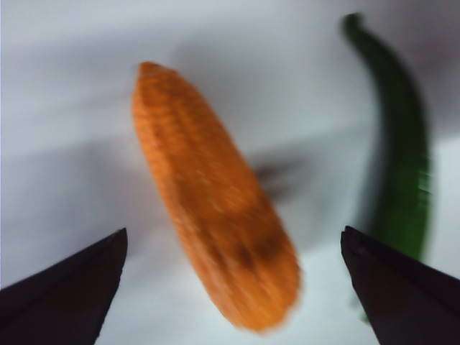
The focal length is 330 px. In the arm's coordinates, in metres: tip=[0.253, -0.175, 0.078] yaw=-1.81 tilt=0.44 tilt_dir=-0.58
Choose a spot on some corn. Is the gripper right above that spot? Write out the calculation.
Corn: at (216, 208)
Spot straight below the gripper: (219, 224)
Error right in the image ≈ -0.008 m
Error up in the image ≈ 0.012 m
Image right, in the arm's axes = (cos(yaw), sin(yaw)) = (cos(-1.81), sin(-1.81)) = (-0.237, -0.972)
Image up, in the arm's axes = (-sin(yaw), cos(yaw)) = (0.972, -0.237)
Move = error right · image right + error up · image up = -0.008 · (-0.237, -0.972) + 0.012 · (0.972, -0.237) = (0.014, 0.005) m
Target = tip + move = (0.253, -0.175) + (0.014, 0.005) = (0.267, -0.170) m
Length of the move = √(0.014² + 0.005²) = 0.015 m
Lined up (within 0.02 m)? 0.015 < 0.02, so yes
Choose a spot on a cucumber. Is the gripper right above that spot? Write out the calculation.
Cucumber: at (399, 158)
Spot straight below the gripper: (219, 224)
Error right in the image ≈ 0.102 m
Error up in the image ≈ 0.038 m
Image right, in the arm's axes = (cos(yaw), sin(yaw)) = (cos(-1.81), sin(-1.81)) = (-0.237, -0.972)
Image up, in the arm's axes = (-sin(yaw), cos(yaw)) = (0.972, -0.237)
Move = error right · image right + error up · image up = 0.102 · (-0.237, -0.972) + 0.038 · (0.972, -0.237) = (0.013, -0.108) m
Target = tip + move = (0.253, -0.175) + (0.013, -0.108) = (0.266, -0.283) m
Length of the move = √(0.013² + (-0.108)²) = 0.109 m
Lined up (within 0.02 m)? 0.109 ≥ 0.02, so no
